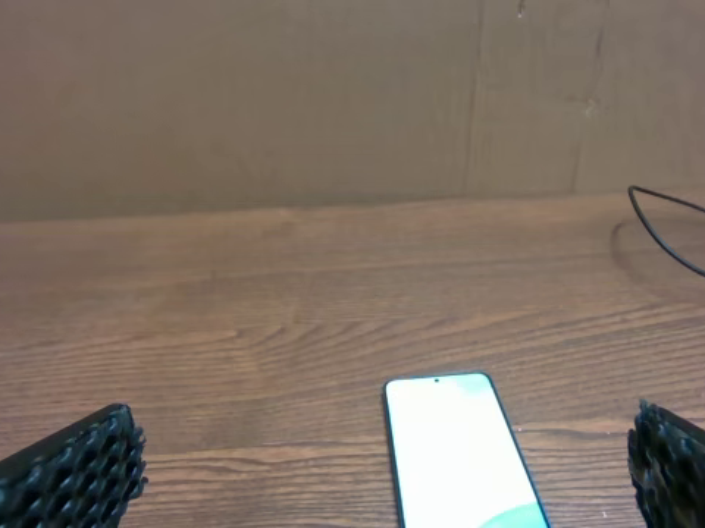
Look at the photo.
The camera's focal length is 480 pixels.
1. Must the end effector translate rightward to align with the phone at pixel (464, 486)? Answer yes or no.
Yes
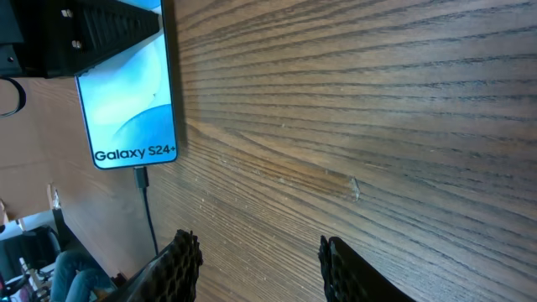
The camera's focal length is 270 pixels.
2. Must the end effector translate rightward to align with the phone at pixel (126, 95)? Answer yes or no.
No
